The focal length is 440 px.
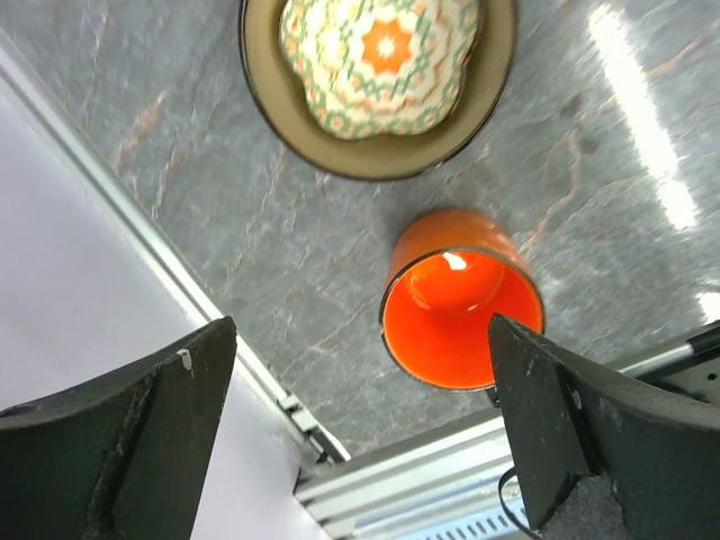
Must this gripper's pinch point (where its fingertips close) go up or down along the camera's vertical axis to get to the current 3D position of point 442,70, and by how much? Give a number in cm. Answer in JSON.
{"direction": "up", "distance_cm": 12.6}

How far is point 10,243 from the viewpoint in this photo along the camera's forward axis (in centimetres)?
29.2

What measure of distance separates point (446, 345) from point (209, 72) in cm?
23.1

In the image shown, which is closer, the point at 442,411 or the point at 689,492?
the point at 689,492

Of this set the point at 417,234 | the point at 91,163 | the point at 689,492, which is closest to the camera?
the point at 689,492

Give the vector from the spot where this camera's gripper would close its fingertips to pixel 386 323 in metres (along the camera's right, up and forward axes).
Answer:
(0.013, -0.009, 0.091)

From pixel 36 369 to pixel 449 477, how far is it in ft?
1.083

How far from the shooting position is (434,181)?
0.291 metres

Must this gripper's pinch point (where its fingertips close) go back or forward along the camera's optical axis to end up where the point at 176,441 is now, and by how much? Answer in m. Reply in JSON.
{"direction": "back", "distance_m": 0.046}

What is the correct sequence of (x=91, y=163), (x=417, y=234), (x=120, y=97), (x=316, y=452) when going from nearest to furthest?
1. (x=417, y=234)
2. (x=120, y=97)
3. (x=91, y=163)
4. (x=316, y=452)

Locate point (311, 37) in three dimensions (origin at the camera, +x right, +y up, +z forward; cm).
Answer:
(-3.0, 12.7, 23.7)

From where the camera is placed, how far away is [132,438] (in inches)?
3.32

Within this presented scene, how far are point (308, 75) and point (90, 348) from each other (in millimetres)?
241

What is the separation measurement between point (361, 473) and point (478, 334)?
0.202 meters

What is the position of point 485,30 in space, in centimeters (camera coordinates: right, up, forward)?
(5.6, 11.4, 20.7)

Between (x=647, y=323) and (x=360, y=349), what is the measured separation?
0.212m

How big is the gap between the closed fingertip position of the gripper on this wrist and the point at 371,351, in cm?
20.7

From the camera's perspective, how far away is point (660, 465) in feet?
0.202

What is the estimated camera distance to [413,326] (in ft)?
0.931

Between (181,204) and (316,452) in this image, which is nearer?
(181,204)

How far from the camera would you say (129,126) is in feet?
0.979

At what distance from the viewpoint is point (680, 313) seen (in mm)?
309

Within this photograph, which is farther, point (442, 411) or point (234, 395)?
point (234, 395)

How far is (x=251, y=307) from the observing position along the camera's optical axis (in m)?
0.347

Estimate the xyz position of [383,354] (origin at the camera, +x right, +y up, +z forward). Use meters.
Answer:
(0.013, -0.066, 0.351)

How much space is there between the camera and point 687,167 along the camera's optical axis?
270 mm

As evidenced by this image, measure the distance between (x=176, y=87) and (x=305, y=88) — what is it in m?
0.108
